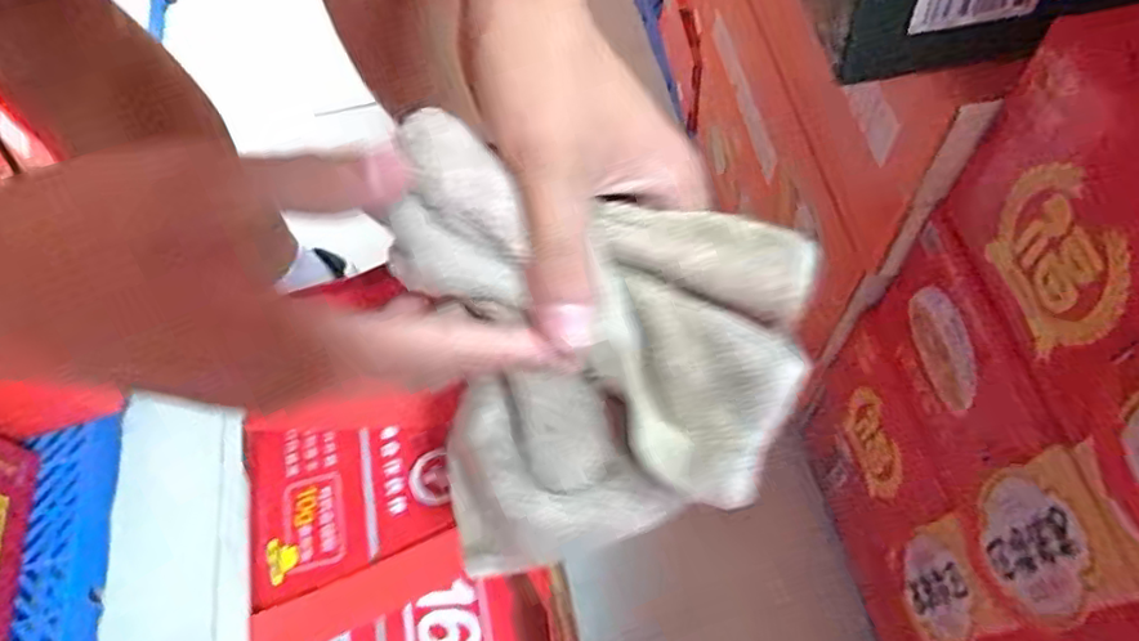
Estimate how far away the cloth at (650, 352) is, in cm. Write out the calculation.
Edge pixels: (468, 127), (471, 575)
Real span ≈ 15.4 cm
Span in the image = √((471 - 468)² + (575 - 127)²) = 448 px
Focal length ≈ 720 px
Depth = focal length × real span / span in the image = 720 × 15.4 / 448 = 24.8 cm
